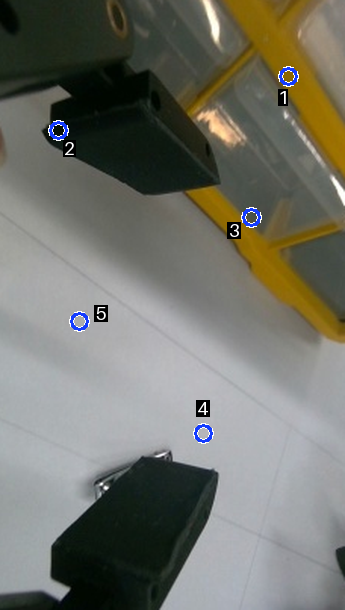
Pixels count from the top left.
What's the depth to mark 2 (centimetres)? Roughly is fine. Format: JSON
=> {"result_cm": 7}
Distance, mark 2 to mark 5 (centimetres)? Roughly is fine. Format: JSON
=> {"result_cm": 14}
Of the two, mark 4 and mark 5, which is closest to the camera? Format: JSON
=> {"result": "mark 5"}
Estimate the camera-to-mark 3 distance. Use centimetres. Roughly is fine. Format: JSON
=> {"result_cm": 26}
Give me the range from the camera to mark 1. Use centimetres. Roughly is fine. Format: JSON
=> {"result_cm": 16}
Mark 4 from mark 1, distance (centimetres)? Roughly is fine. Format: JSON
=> {"result_cm": 23}
